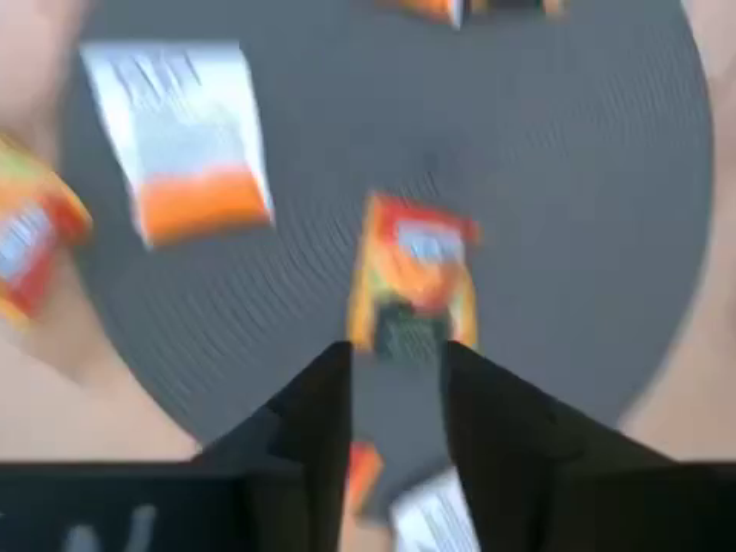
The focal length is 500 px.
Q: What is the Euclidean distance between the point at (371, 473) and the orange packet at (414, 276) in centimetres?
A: 10.4 centimetres.
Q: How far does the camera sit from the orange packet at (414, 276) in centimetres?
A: 25.4 centimetres.
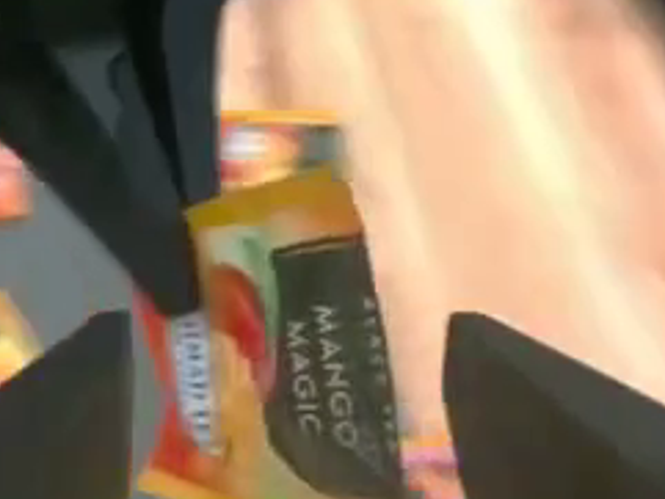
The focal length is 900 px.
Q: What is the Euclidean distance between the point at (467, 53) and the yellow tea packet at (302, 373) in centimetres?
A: 42.9 centimetres.
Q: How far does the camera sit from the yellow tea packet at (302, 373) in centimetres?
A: 15.8 centimetres.
